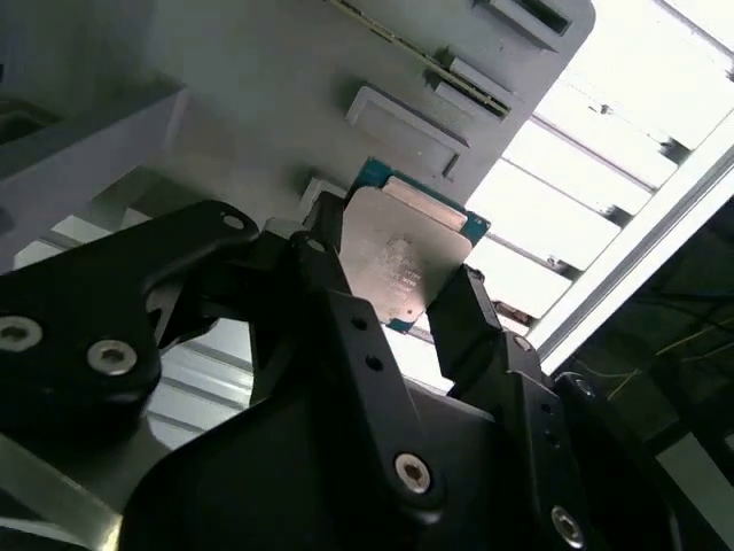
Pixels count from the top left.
Prompt: Compare pixel [56, 437] with the cpu at pixel [404, 254]: which one is closer to the camera?
Response: Pixel [56, 437].

Prompt: Measure pixel [26, 172] to pixel [616, 155], straight line. Report lengths in cm.
Response: Around 24.4 centimetres, point to point.

Prompt: What distance is pixel [533, 46] from the camera at? Report lengths in cm.
Response: 19.4 centimetres.

Prompt: Of the two, pixel [616, 155] and pixel [26, 172], which is closest to the camera?
Response: That would be pixel [26, 172].

